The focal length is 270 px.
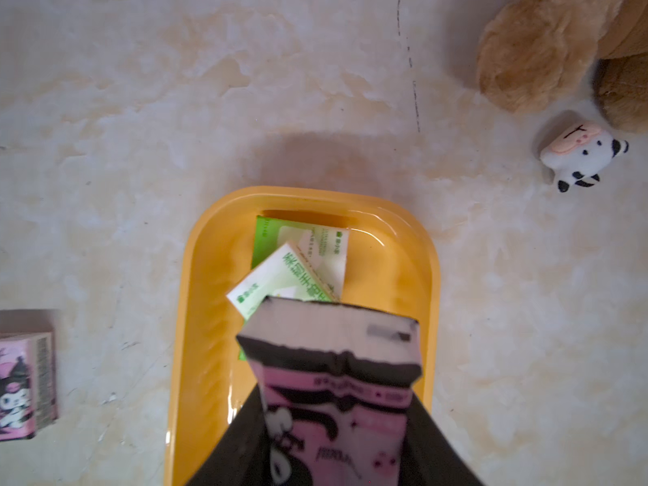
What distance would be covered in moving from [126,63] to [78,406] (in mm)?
285

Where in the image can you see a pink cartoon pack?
[336,369]

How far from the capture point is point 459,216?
246 mm

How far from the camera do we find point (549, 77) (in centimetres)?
17.1

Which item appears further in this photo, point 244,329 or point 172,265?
point 172,265

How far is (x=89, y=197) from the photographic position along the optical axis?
0.794 ft

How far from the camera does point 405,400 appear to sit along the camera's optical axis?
6.6 centimetres

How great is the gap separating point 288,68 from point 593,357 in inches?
14.64

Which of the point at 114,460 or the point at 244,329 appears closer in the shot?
the point at 244,329

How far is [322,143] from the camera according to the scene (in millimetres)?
246

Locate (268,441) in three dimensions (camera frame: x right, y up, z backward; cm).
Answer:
(-1.5, -4.9, -7.3)

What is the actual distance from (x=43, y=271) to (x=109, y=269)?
5.7 centimetres

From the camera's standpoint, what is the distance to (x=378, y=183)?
24.6 cm

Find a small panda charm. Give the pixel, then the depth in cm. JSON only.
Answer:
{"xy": [580, 158], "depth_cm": 22.2}

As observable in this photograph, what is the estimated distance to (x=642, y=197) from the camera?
250 mm

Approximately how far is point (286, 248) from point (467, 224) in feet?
0.55

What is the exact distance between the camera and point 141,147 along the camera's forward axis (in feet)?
0.80

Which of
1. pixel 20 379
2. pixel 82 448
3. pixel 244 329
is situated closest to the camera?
pixel 244 329

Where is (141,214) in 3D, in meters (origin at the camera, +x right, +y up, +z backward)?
(-0.162, 0.024, -0.243)
